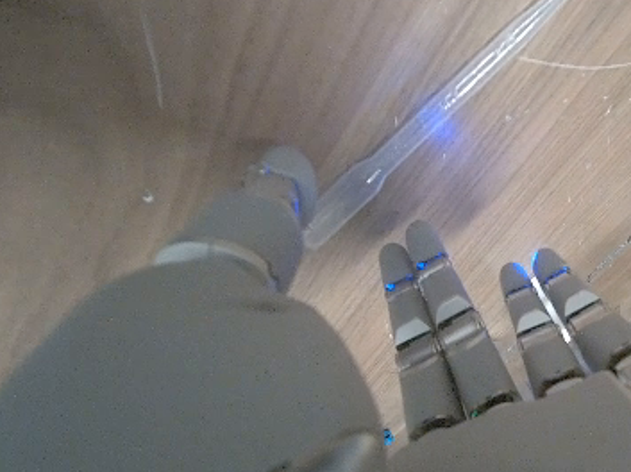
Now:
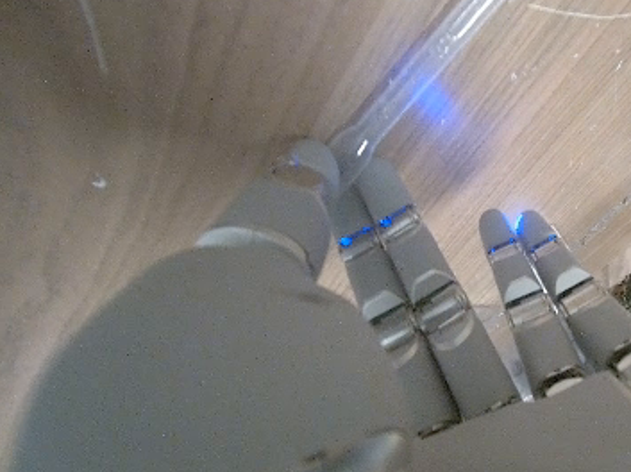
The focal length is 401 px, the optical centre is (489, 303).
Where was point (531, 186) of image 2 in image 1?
[532, 220]
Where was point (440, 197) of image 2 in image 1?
[444, 226]
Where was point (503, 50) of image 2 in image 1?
[496, 95]
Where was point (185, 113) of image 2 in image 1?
[221, 141]
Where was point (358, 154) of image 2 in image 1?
[368, 181]
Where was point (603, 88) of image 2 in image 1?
[595, 130]
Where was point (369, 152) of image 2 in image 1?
[379, 180]
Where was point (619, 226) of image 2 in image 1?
[626, 265]
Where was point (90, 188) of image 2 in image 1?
[140, 202]
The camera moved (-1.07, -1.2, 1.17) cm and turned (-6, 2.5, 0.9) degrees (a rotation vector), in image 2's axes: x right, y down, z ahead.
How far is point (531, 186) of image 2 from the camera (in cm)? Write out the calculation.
In image 1: (532, 220)
Lens distortion: small, but non-square pixels can throw off triangulation
Depth by eye ≈ 25.4 cm
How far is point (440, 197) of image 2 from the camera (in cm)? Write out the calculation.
In image 1: (444, 226)
Lens distortion: small, but non-square pixels can throw off triangulation
Depth by eye ≈ 20.2 cm
